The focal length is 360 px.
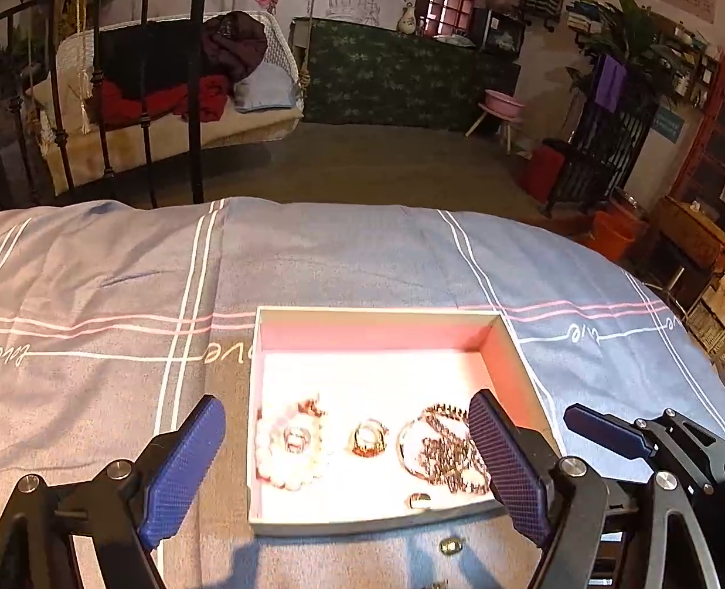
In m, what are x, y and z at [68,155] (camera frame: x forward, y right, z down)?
(0.894, -1.042, -0.505)

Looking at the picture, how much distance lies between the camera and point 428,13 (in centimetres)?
224.1

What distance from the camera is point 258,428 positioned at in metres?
0.23

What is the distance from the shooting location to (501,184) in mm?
2024

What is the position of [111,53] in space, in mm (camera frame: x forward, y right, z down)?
(943, -1008, -996)

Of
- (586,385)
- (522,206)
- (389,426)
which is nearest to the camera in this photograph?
(389,426)

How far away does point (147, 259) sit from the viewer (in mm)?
338

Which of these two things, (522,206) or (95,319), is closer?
(95,319)

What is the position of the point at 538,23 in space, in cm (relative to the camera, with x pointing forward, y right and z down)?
(221.7, 158.2, -238.4)

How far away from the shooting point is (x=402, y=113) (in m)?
2.44

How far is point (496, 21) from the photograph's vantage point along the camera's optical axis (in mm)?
2256

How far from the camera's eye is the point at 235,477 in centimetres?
20.4

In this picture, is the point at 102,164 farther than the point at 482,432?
Yes

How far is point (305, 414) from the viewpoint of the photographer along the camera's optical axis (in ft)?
0.81

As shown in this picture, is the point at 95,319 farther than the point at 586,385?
No

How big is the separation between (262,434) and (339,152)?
193.9cm

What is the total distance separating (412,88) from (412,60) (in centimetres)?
22.4

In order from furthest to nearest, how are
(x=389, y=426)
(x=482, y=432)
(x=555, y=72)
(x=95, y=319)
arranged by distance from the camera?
1. (x=555, y=72)
2. (x=95, y=319)
3. (x=389, y=426)
4. (x=482, y=432)

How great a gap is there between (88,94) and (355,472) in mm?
920

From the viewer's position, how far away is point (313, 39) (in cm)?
182.9

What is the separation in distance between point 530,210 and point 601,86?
2.718 ft

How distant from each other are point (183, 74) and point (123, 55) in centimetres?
29.6

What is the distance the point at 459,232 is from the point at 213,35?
1.50m
